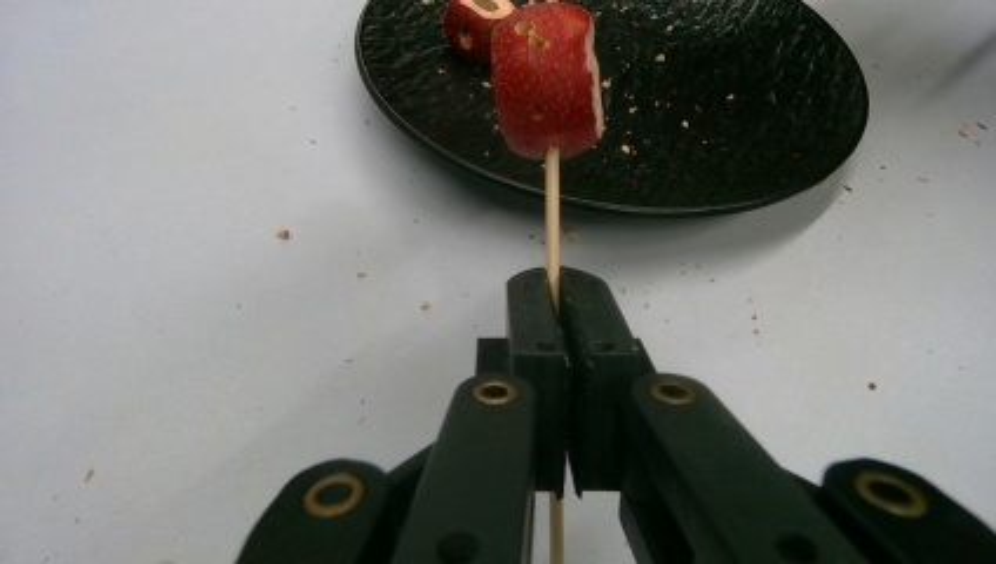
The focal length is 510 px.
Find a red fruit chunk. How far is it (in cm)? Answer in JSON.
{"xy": [543, 64], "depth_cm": 9.4}
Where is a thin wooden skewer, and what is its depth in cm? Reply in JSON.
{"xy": [550, 151], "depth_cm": 10.4}
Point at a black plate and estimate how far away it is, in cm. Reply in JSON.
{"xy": [734, 92], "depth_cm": 21.4}
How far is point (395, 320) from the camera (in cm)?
15.4
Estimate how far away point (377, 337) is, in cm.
15.0
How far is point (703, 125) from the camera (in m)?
0.20
